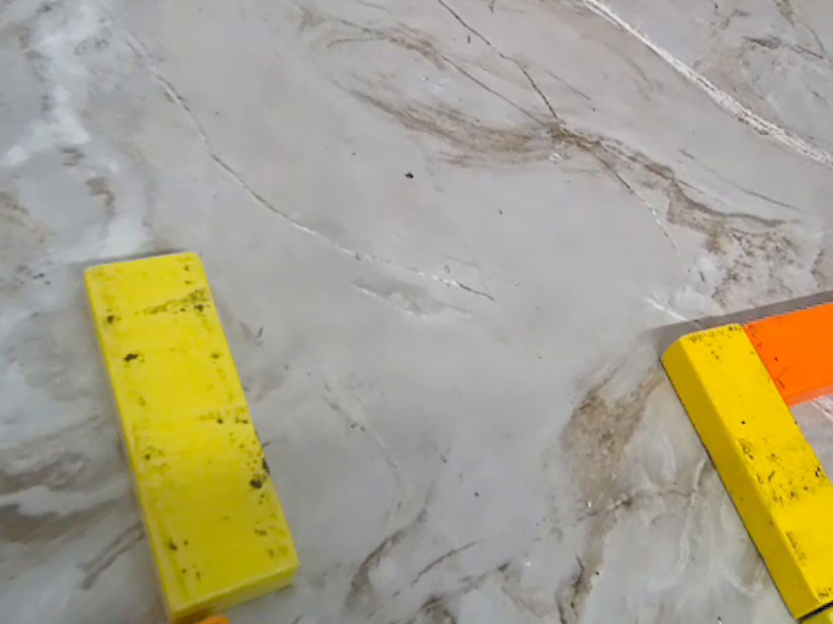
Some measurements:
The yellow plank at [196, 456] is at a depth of 199 millimetres.
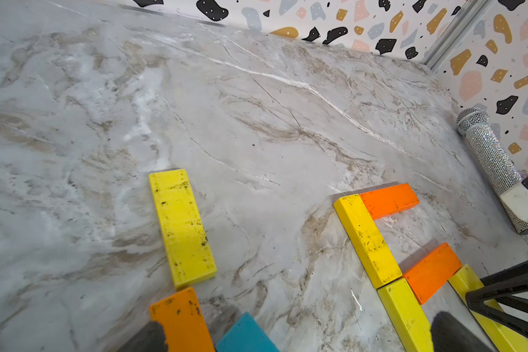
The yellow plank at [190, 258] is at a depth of 186 millimetres.
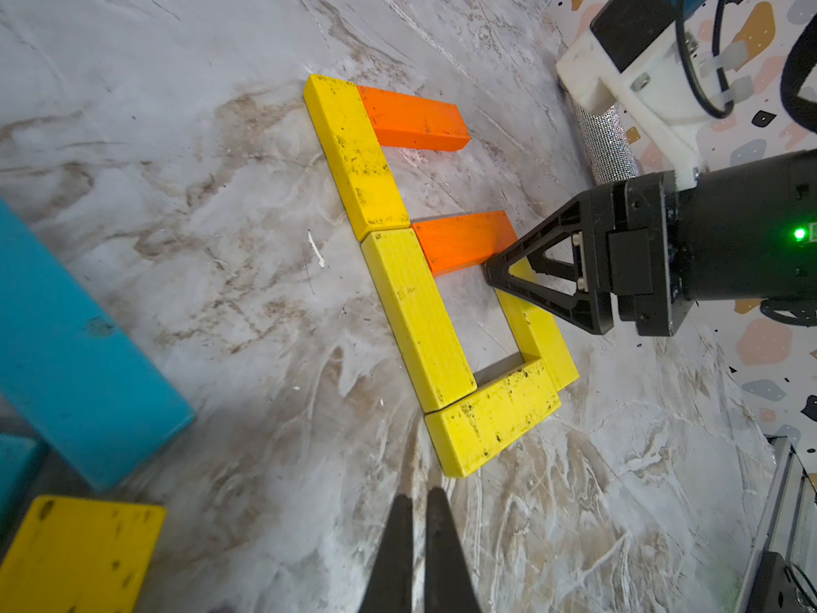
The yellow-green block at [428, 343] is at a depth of 172 millimetres.
